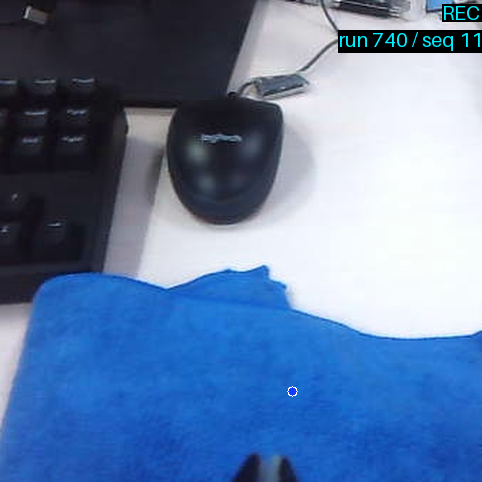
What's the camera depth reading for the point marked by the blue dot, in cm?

21.9 cm

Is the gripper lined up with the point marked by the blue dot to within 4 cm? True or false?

false

